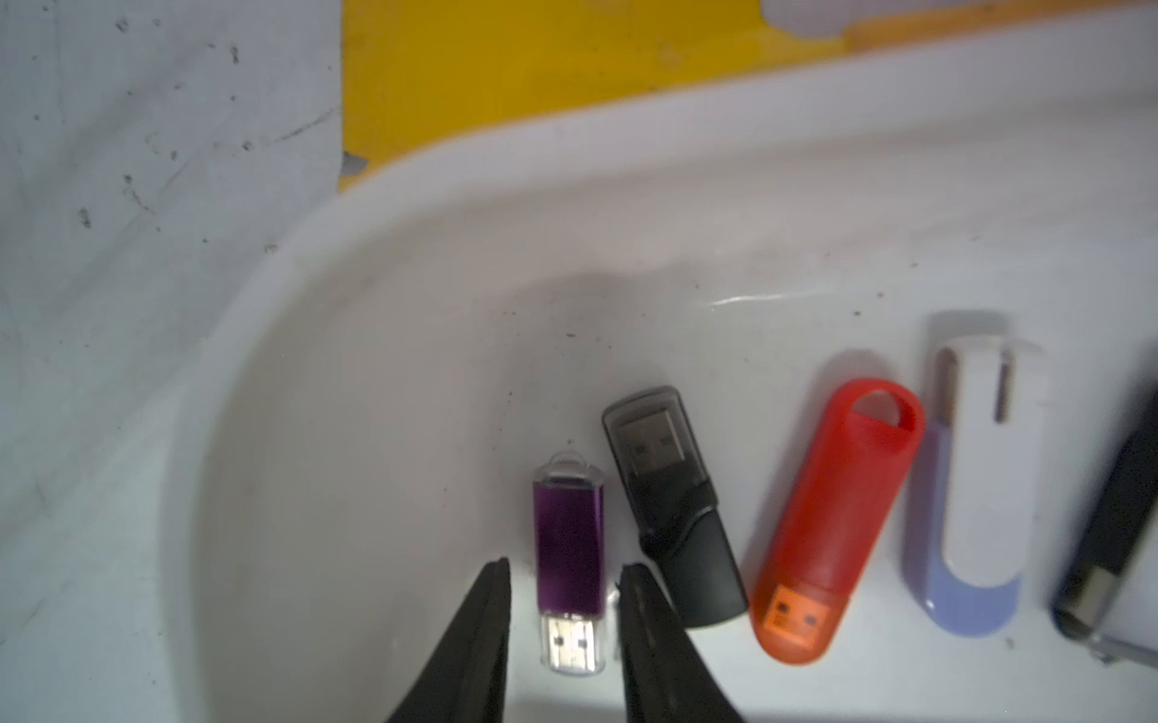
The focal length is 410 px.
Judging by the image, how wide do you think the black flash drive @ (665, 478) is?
Around 1.9 cm across.
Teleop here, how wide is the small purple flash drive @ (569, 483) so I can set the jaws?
About 1.7 cm across.
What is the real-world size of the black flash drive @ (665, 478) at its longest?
Looks like 5.6 cm.
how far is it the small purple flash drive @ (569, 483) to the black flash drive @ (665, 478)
They're about 2.4 cm apart.
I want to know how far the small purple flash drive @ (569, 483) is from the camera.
Somewhere near 10.1 cm.
